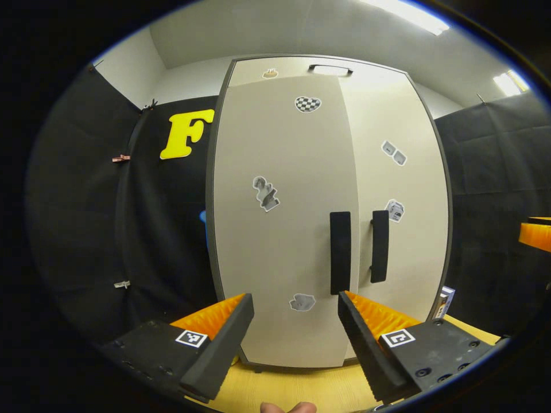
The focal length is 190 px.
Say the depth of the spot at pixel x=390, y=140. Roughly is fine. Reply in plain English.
Its depth is about 301 millimeters.

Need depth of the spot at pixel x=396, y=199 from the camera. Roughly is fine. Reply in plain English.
Its depth is about 291 millimeters.

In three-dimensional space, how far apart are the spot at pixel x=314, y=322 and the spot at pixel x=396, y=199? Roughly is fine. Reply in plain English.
My estimate is 309 millimeters.

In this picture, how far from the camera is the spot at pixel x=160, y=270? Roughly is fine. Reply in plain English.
Approximately 735 millimeters.

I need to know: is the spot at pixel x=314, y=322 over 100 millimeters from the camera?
Yes

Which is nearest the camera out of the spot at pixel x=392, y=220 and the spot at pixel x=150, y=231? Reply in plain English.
That would be the spot at pixel x=392, y=220.

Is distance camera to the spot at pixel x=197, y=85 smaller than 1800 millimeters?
Yes

